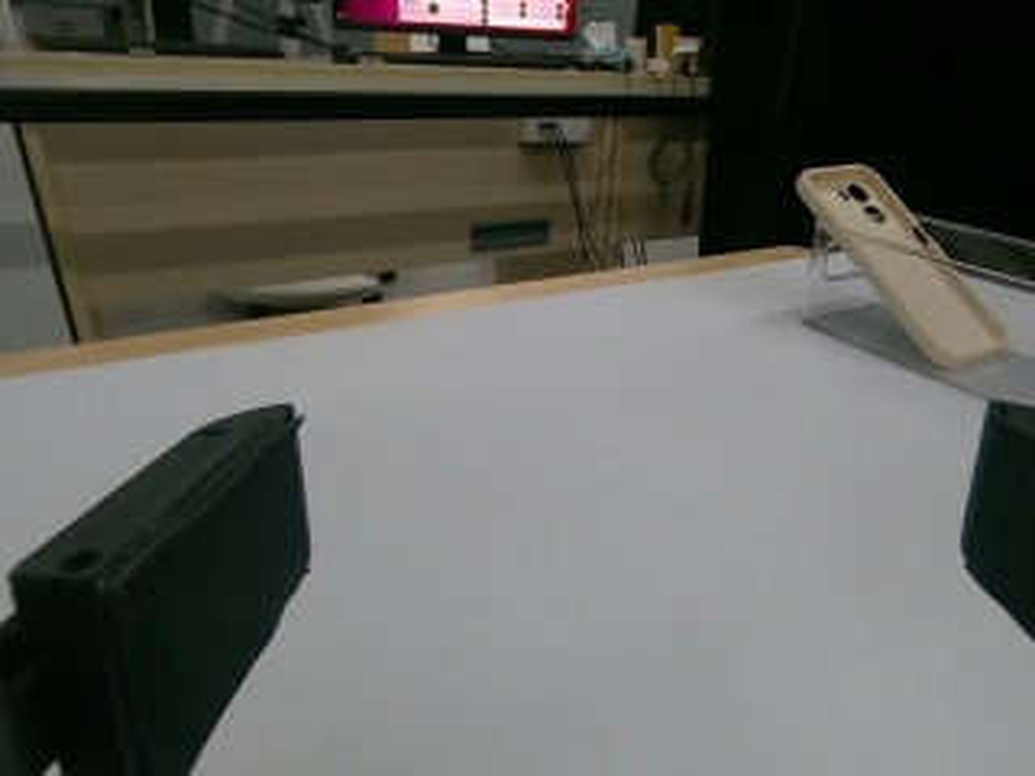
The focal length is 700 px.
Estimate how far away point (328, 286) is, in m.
2.12
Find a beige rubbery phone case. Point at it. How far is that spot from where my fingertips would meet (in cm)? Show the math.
Where the fingertips would meet: pixel (620, 428), depth: about 11.2 cm
Beige rubbery phone case: pixel (949, 321), depth: about 45.4 cm
Forward = object depth - fingertip depth = 45.4 - 11.2 = 34.2 cm
Right of the fingertips: about 24.7 cm
Down from the fingertips: about -4.9 cm
Total distance = sqrt(forward^2 + right^2 + down^2) = sqrt(34.2^2 + 24.7^2 + (-4.9)^2) = 42.5 cm
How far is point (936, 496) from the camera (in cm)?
31.0
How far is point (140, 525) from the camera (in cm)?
6.0
